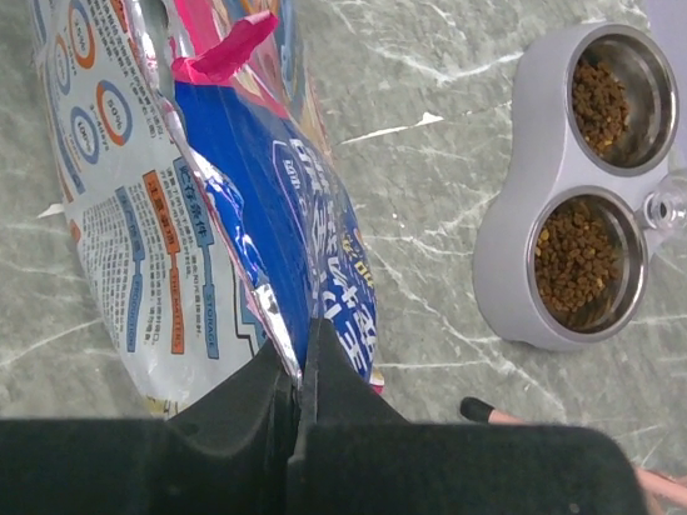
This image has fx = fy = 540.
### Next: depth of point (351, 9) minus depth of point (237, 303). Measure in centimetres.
approximately 27.1 centimeters

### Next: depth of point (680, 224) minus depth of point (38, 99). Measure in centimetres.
approximately 11.9 centimeters

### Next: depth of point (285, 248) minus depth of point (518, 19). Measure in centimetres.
approximately -35.6 centimeters

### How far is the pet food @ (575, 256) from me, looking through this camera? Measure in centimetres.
approximately 48.3 centimeters

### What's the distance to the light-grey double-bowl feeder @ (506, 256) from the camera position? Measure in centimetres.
approximately 45.8 centimeters

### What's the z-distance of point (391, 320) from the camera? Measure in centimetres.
approximately 45.5 centimeters

